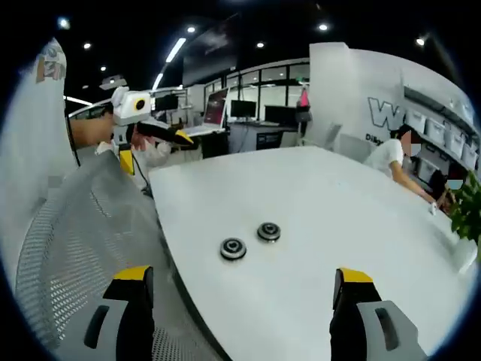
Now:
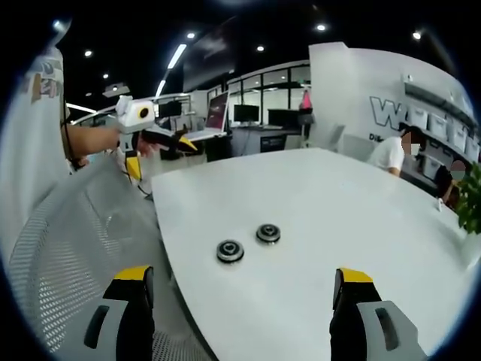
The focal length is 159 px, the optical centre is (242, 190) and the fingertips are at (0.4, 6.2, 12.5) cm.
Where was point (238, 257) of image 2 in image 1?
[241, 255]
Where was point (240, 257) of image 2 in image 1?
[242, 255]
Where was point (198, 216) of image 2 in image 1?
[199, 214]
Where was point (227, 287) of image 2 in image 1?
[230, 285]
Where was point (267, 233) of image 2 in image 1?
[268, 231]
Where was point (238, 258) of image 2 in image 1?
[241, 256]
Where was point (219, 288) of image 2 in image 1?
[224, 284]
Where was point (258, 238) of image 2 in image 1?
[259, 236]
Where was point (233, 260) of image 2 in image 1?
[236, 258]
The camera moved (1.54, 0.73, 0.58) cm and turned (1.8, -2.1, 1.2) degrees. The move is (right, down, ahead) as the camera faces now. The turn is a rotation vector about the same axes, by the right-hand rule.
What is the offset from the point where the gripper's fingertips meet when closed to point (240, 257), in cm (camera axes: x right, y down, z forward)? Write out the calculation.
Same point in image 1: (242, 255)
Lens distortion: small
Corrected for the turn = (242, 255) rotated by (-1.8, 2.1, -1.2) degrees = (249, 261)
Shift in x = 249 − 240 = 9 px, too small to triangulate
Depth ≈ 23.0 cm
Right of the camera ≈ -0.4 cm
Down from the camera ≈ 10.3 cm
Offset = (right, down, depth) − fingertips = (-0.4, 10.3, 23.0) − (0.4, 6.2, 12.5) = (-0.8, 4.1, 10.5) cm
Would the fingertips close on that exact spot? no
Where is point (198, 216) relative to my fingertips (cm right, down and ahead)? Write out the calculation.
Same point in image 1: (199, 214)
Lens distortion: small
Corrected for the turn = (199, 214) rotated by (-1.8, 2.1, -1.2) degrees = (206, 220)
Shift in x = 206 − 198 = 8 px, too small to triangulate
Depth ≈ 34.4 cm
Right of the camera ≈ -9.9 cm
Down from the camera ≈ 5.9 cm
Offset = (right, down, depth) − fingertips = (-9.9, 5.9, 34.4) − (0.4, 6.2, 12.5) = (-10.3, -0.3, 21.9) cm
Would the fingertips close on that exact spot? no
